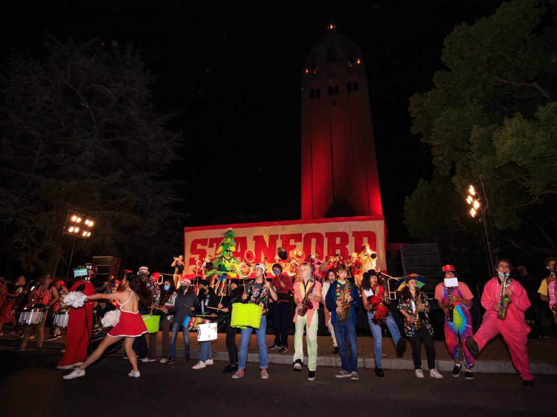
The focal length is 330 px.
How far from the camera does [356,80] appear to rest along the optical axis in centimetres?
3203

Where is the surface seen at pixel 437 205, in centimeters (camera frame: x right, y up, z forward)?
(1004, 21, 2036)

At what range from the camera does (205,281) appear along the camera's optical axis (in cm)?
717

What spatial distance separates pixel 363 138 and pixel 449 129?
16966 millimetres

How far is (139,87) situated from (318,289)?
1855 centimetres

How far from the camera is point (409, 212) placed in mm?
22015

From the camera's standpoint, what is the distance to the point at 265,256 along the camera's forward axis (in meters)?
14.9

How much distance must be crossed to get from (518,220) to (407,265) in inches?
282

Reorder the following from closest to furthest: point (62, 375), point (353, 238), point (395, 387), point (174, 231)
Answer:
1. point (395, 387)
2. point (62, 375)
3. point (353, 238)
4. point (174, 231)

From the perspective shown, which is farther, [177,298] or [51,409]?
[177,298]

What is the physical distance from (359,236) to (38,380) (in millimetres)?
11399

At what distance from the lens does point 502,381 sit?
499cm

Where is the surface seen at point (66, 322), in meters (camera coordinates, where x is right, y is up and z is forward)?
(-4.22, -2.28, 6.65)

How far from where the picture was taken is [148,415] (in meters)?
3.80

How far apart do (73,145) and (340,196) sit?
65.1 ft

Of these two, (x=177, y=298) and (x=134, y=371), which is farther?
(x=177, y=298)

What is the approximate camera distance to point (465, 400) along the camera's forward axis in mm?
4157

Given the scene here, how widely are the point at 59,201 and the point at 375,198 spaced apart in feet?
72.8

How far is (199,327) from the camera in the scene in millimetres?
5661

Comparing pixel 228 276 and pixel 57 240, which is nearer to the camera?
pixel 228 276

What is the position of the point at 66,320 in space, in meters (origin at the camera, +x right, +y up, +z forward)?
(-4.22, -2.23, 6.66)

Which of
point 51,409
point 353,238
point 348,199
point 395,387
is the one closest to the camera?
point 51,409

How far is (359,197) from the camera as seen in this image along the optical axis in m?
28.0
